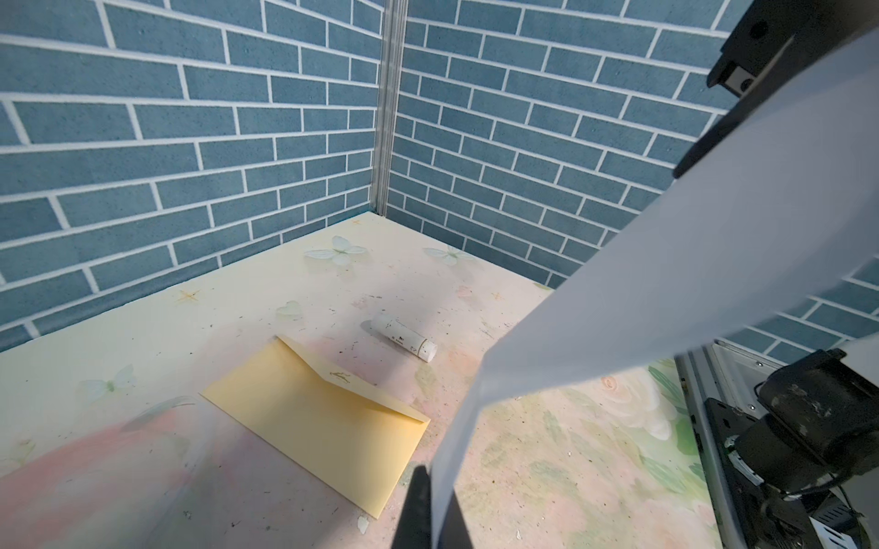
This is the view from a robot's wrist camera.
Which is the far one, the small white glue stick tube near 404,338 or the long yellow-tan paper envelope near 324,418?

the small white glue stick tube

